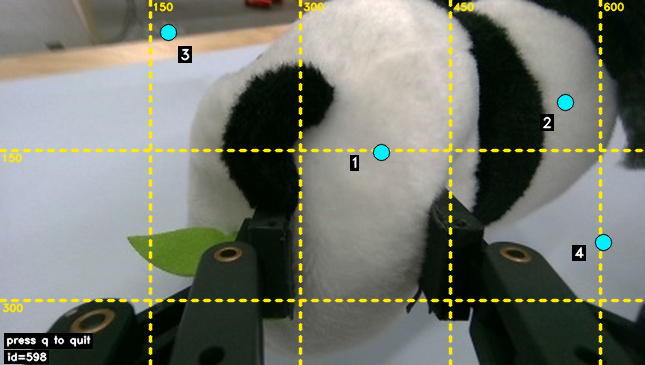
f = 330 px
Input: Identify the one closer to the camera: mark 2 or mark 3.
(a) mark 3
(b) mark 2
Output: (b)
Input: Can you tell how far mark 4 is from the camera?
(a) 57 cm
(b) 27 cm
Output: (b)
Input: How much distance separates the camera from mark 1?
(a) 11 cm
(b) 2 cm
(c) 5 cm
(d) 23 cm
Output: (a)
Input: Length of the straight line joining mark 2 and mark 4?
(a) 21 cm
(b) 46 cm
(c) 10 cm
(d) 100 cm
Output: (a)
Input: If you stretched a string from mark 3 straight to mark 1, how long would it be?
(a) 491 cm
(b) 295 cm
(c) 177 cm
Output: (c)
